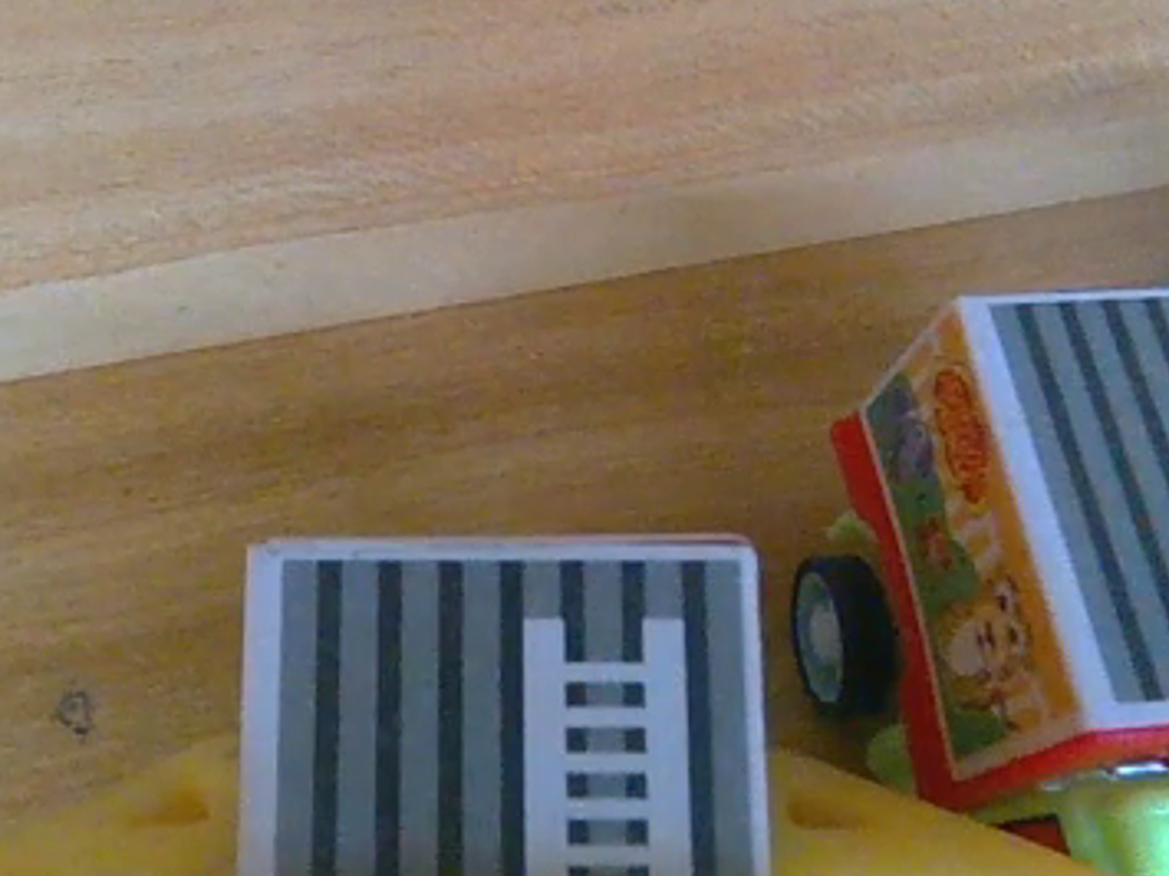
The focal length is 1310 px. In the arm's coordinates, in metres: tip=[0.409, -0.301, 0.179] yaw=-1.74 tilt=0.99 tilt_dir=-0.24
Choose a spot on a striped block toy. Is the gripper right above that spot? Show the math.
Striped block toy: at (505, 811)
Spot straight below the gripper: (477, 814)
Error right in the picture ≈ -0.003 m
Error up in the picture ≈ -0.006 m
Picture right, in the arm's axes = (cos(yaw), sin(yaw)) = (cos(-1.74), sin(-1.74)) = (-0.168, -0.986)
Picture up, in the arm's axes = (-sin(yaw), cos(yaw)) = (0.986, -0.168)
Move = error right × picture right + error up × picture up = -0.003 × (-0.168, -0.986) + (-0.006) × (0.986, -0.168) = (-0.005, 0.004) m
Target = tip + move = (0.409, -0.301) + (-0.005, 0.004) = (0.404, -0.297) m
Length of the move = √((-0.005)² + 0.004²) = 0.006 m
Lined up (within 0.02 m)? 0.006 < 0.02, so yes
